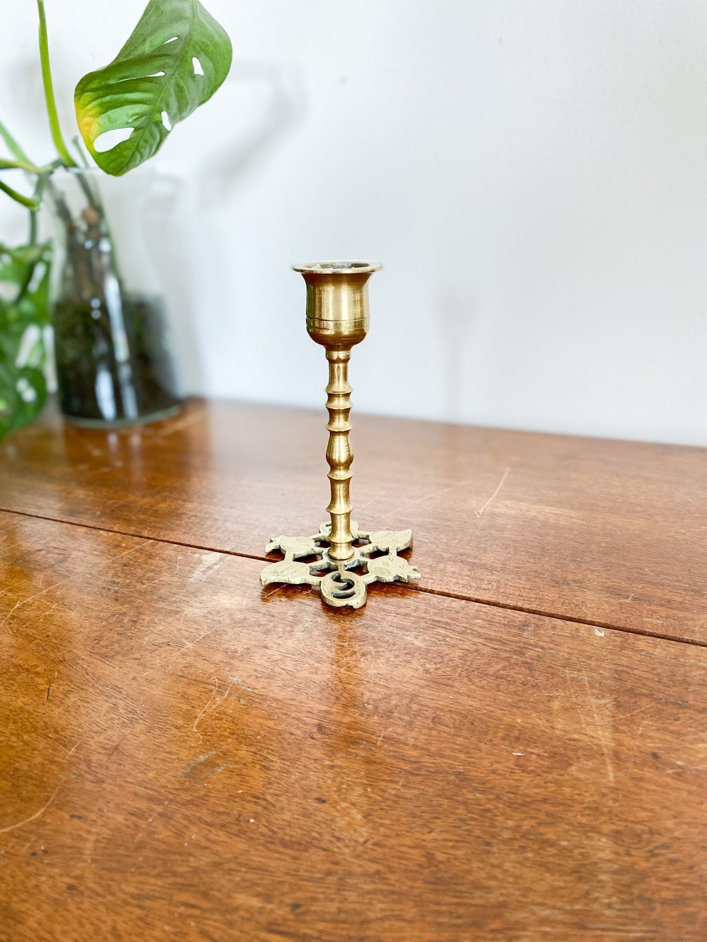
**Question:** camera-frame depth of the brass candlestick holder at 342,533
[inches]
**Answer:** 18.8 in.

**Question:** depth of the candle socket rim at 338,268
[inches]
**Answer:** 17.4 in.

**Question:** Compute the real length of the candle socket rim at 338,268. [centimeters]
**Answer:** 3.5 cm.

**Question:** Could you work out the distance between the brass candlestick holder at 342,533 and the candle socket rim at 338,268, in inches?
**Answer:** 4.4 in.

